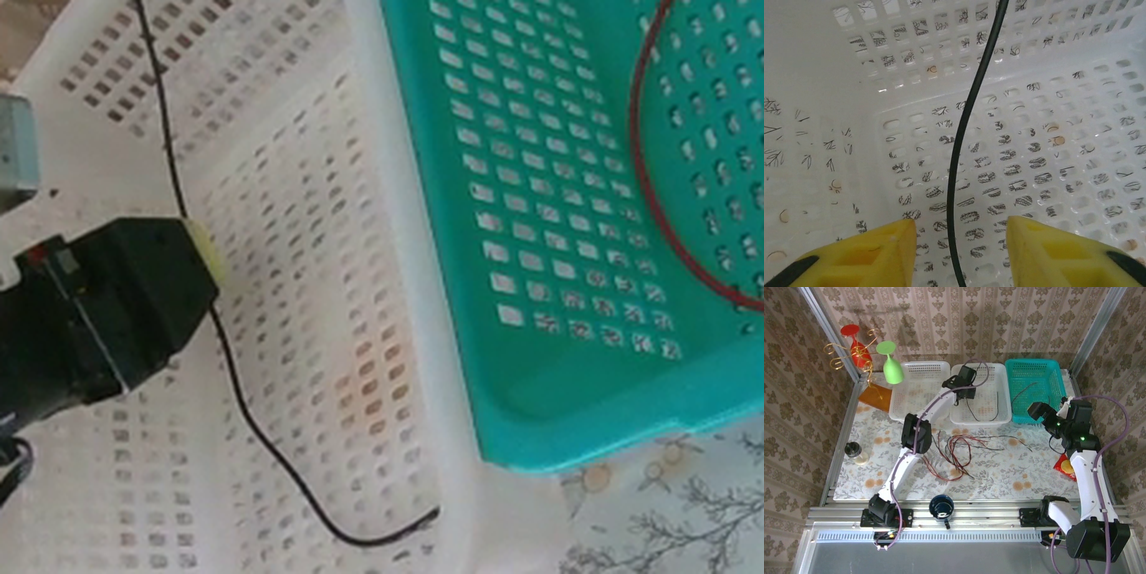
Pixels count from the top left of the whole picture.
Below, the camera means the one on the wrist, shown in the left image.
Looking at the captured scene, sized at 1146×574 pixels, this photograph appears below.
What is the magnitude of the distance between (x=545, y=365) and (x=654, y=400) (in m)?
0.055

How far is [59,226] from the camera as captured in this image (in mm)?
521

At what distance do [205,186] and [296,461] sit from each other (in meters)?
0.187

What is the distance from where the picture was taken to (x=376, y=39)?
12.61 inches

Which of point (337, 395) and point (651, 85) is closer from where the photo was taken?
point (651, 85)

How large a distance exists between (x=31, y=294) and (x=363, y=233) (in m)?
0.152

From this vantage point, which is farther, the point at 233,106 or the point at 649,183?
the point at 233,106

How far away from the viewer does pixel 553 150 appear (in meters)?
0.336

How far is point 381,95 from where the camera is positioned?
1.014 ft

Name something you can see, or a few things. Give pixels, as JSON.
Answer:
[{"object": "red cable", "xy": [633, 124]}]

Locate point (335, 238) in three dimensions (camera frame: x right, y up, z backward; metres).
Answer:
(-0.021, 0.022, -0.469)

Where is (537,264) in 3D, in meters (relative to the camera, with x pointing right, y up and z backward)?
(0.047, 0.006, -0.296)

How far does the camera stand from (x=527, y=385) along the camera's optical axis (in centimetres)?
25.9

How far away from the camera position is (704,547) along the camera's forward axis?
0.307 metres

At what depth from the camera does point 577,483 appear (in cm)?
34.7

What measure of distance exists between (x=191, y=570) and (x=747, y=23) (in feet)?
1.090

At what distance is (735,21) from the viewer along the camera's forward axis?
0.353 m

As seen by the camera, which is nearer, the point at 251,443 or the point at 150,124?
the point at 251,443
